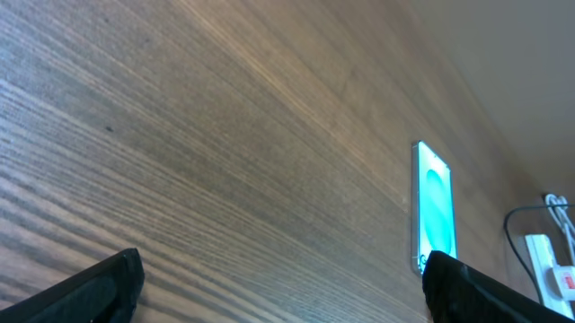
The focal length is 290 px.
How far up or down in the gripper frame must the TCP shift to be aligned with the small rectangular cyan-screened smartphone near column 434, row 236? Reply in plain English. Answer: The up/down offset of the small rectangular cyan-screened smartphone near column 434, row 236 from the tool axis, in the tool frame, is 4.4in down.
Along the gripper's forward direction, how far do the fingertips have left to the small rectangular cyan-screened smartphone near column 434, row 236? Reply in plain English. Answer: Measured along the approach axis, the fingertips are short of the small rectangular cyan-screened smartphone near column 434, row 236 by 5.7in.
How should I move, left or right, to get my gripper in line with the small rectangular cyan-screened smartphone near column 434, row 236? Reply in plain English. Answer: To center on the small rectangular cyan-screened smartphone near column 434, row 236, the arm must translate right.
